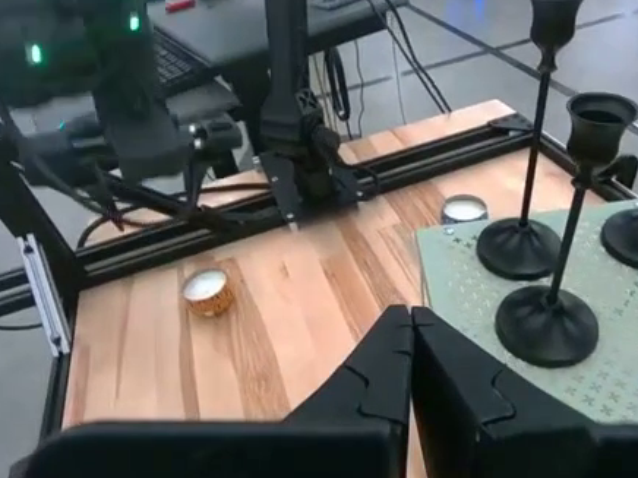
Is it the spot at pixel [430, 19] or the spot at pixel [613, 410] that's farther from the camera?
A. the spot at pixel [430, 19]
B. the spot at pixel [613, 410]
A
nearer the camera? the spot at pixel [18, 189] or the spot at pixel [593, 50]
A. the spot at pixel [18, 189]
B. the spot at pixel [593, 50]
A
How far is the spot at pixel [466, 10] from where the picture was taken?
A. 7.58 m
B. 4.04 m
B
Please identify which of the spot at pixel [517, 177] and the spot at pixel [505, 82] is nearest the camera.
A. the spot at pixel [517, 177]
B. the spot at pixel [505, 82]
A
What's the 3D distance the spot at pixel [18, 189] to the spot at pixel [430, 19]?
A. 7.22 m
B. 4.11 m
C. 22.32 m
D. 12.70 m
B
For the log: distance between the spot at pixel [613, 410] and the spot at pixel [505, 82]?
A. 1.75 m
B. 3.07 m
B
